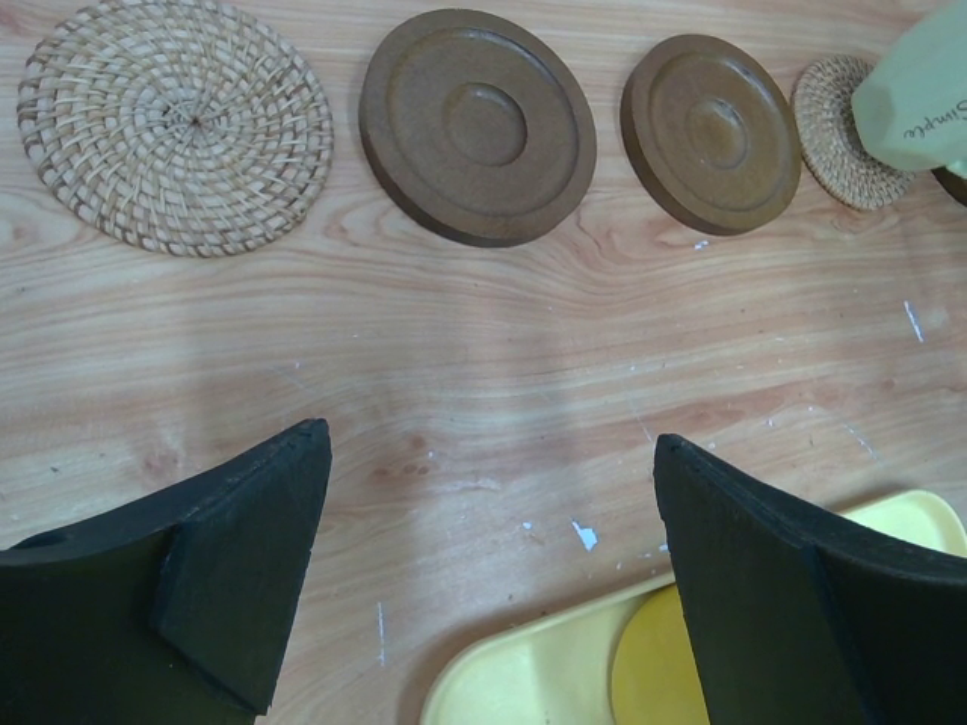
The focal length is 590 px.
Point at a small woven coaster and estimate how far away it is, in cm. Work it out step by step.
Location: (834, 133)
Edge pixels: (820, 61), (872, 209)
Size in the image = √((872 - 820)² + (209 - 61)²) = 157 px
Physical size ≈ 9.5 cm
Distance = focal length · physical size / size in the image = 590 · 9.5 / 157 = 35.7 cm
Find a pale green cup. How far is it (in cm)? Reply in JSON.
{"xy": [911, 88], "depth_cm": 29.7}
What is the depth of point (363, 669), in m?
0.218
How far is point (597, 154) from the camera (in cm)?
29.1
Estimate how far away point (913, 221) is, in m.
0.365
